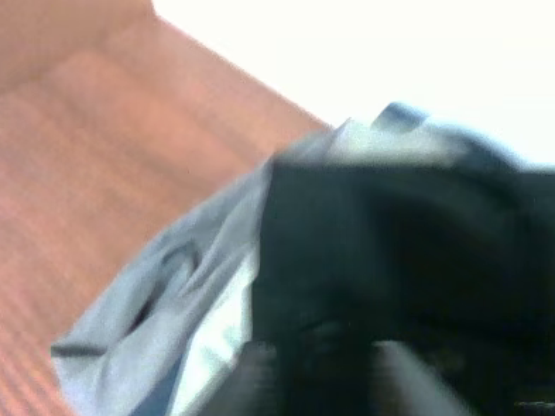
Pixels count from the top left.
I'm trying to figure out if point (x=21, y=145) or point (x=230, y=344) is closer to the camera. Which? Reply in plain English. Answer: Weighing point (x=21, y=145) against point (x=230, y=344) for camera distance, the nearer is point (x=230, y=344).
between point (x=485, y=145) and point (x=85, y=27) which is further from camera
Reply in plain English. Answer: Given point (x=485, y=145) and point (x=85, y=27), the farther one from the lens is point (x=85, y=27).
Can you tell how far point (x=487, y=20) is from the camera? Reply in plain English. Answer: Point (x=487, y=20) has a depth from the camera of 24.2 cm.
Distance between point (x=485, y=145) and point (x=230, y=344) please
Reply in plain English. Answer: The estimated distance from point (x=230, y=344) to point (x=485, y=145) is 17.7 cm.
